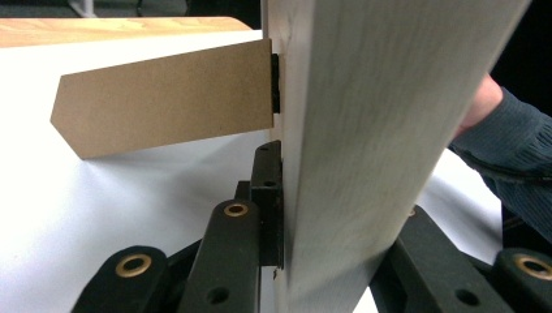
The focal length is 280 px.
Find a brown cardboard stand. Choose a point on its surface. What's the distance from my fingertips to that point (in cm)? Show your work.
Where the fingertips would meet: at (300, 175), depth ≈ 11.4 cm
Brown cardboard stand: at (163, 98), depth ≈ 17.5 cm
Forward = object depth − fingertip depth = 17.5 − 11.4 = 6.1 cm
Right of the fingertips ≈ -8.0 cm
Down from the fingertips ≈ -4.4 cm
Straight-line distance = √(forward² + right² + down²) = √(6.1² + (-8.0)² + (-4.4)²) = 11.0 cm
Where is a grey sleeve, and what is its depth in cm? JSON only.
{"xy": [504, 157], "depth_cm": 26.2}
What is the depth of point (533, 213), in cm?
26.6
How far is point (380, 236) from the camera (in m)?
0.064
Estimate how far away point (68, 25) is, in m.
0.356
